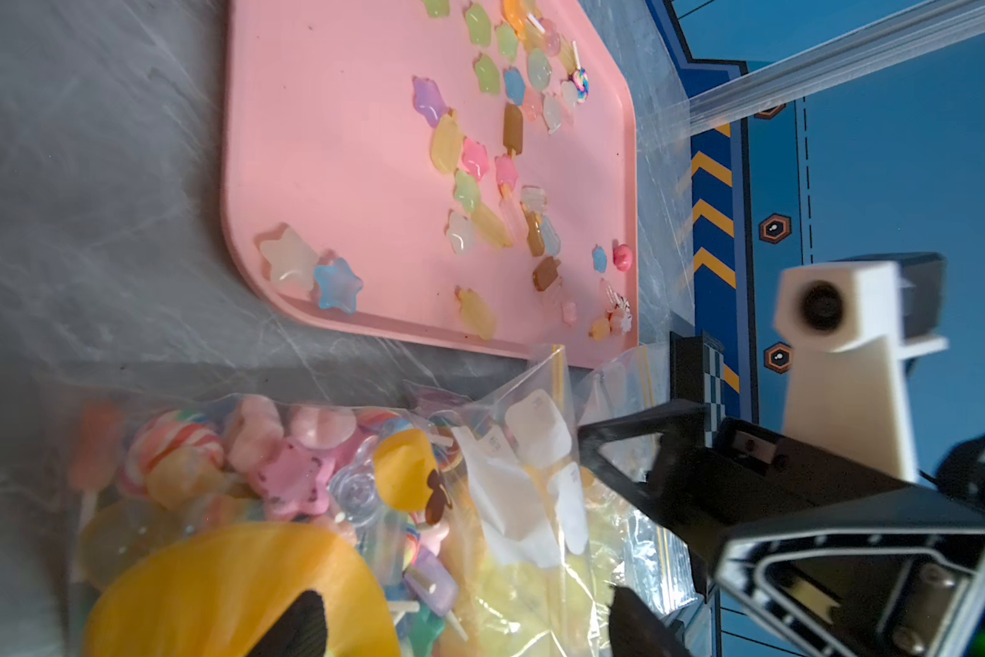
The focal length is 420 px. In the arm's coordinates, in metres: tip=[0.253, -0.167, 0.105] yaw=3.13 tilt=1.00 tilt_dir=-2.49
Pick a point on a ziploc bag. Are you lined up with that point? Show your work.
Ziploc bag: at (262, 526)
Going straight down, the gripper lands at: (373, 574)
Error right in the picture ≈ -0.024 m
Error up in the picture ≈ 0.015 m
Picture right, in the arm's axes = (cos(yaw), sin(yaw)) = (cos(3.13), sin(3.13)) = (-1.000, 0.012)
Picture up, in the arm's axes = (-sin(yaw), cos(yaw)) = (-0.012, -1.000)
Move = error right · picture right + error up · picture up = -0.024 · (-1.000, 0.012) + 0.015 · (-0.012, -1.000) = (0.024, -0.015) m
New position = tip + move = (0.253, -0.167) + (0.024, -0.015) = (0.277, -0.182) m
Distance to move = √(0.024² + (-0.015)²) = 0.028 m
Lined up (within 0.02 m)? 0.028 ≥ 0.02, so no
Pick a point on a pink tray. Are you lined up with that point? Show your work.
Pink tray: at (329, 166)
Going straight down, the gripper lands at: (373, 574)
Error right in the picture ≈ 0.015 m (measured parallel to the ground, though from here the point appears left of the landing spot)
Error up in the picture ≈ 0.133 m
Picture right, in the arm's axes = (cos(yaw), sin(yaw)) = (cos(3.13), sin(3.13)) = (-1.000, 0.012)
Picture up, in the arm's axes = (-sin(yaw), cos(yaw)) = (-0.012, -1.000)
Move = error right · picture right + error up · picture up = 0.015 · (-1.000, 0.012) + 0.133 · (-0.012, -1.000) = (-0.017, -0.133) m
New position = tip + move = (0.253, -0.167) + (-0.017, -0.133) = (0.236, -0.300) m
Distance to move = √((-0.017)² + (-0.133)²) = 0.134 m
Lined up (within 0.02 m)? 0.134 ≥ 0.02, so no
